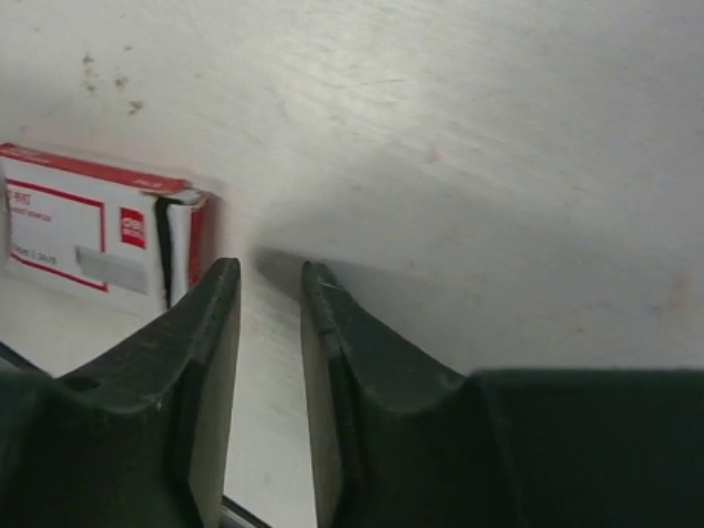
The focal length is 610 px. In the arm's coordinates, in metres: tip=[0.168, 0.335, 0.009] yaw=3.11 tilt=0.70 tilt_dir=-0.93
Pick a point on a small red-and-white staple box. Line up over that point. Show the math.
Small red-and-white staple box: at (109, 234)
Going straight down, the gripper lands at: (280, 264)
Error right in the picture ≈ -0.046 m
Error up in the picture ≈ 0.004 m
Picture right, in the arm's axes = (cos(yaw), sin(yaw)) = (cos(3.11), sin(3.11)) = (-1.000, 0.032)
Picture up, in the arm's axes = (-sin(yaw), cos(yaw)) = (-0.032, -1.000)
Move = error right × picture right + error up × picture up = -0.046 × (-1.000, 0.032) + 0.004 × (-0.032, -1.000) = (0.046, -0.005) m
Target = tip + move = (0.168, 0.335) + (0.046, -0.005) = (0.214, 0.330) m
Distance to move = √(0.046² + (-0.005)²) = 0.046 m
Lined up already (within 0.02 m)? 0.046 ≥ 0.02, so no
